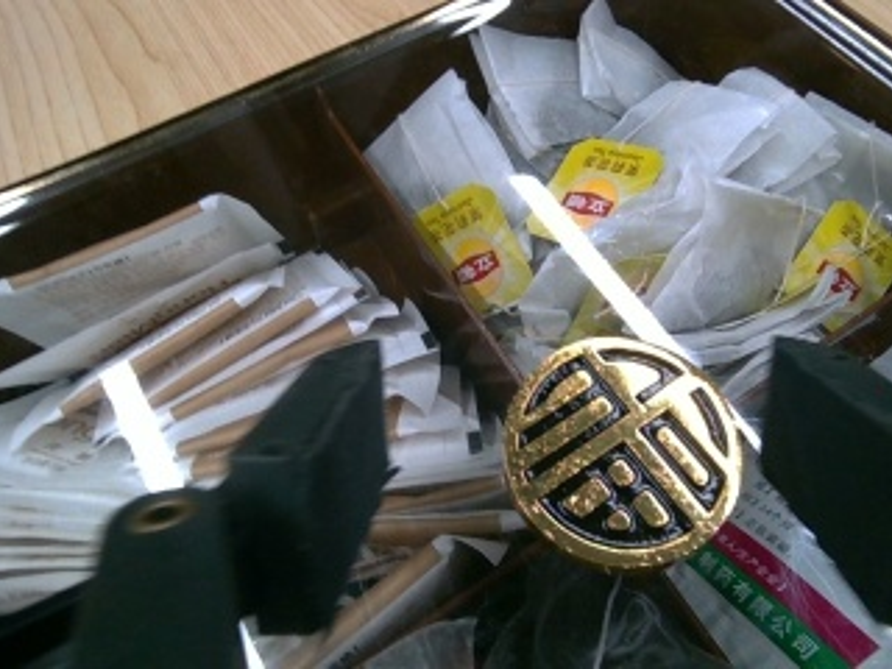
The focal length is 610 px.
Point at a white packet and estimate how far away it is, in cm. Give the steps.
Pixel: (54, 299)
Edge pixels: (104, 244), (127, 304)
Apparent span = √((127 - 104)² + (304 - 244)²) = 64 px
True span ≈ 1.5 cm
Depth = focal length · true span / apparent span = 610 · 1.5 / 64 = 14.3 cm
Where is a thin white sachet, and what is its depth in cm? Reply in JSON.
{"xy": [550, 118], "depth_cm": 16.6}
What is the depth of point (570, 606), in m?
0.10
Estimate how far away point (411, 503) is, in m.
0.11
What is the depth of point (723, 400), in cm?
8.6
